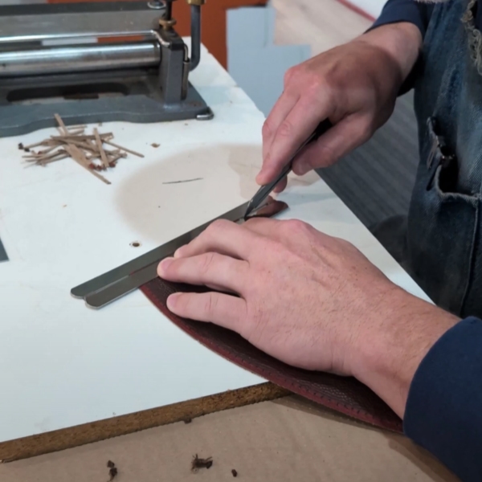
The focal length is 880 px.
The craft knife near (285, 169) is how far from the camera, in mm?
Roughly 711 millimeters from the viewpoint.
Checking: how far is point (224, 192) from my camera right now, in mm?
Roughly 738 millimeters from the viewpoint.
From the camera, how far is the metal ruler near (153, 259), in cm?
Estimated at 65.5 centimeters.
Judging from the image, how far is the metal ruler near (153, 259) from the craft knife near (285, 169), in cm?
13.6 centimeters
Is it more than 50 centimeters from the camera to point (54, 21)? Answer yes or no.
Yes.
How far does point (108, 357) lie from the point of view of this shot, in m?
About 0.581 meters.
